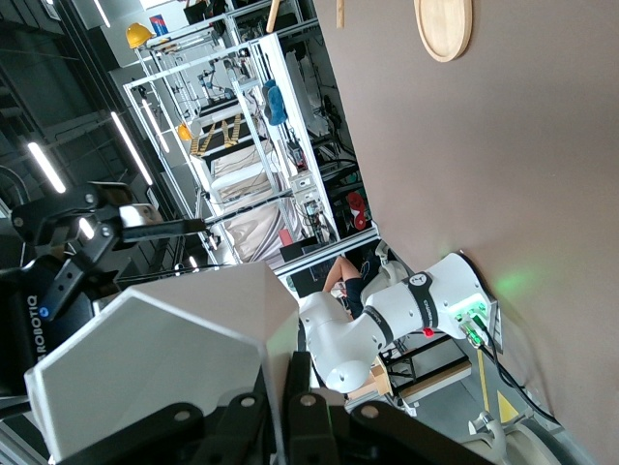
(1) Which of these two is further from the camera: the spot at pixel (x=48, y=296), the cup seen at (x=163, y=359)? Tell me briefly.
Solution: That's the spot at pixel (x=48, y=296).
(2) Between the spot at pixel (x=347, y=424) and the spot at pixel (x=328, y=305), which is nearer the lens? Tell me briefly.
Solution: Should be the spot at pixel (x=347, y=424).
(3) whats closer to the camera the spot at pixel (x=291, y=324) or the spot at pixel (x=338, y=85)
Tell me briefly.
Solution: I'd say the spot at pixel (x=291, y=324).
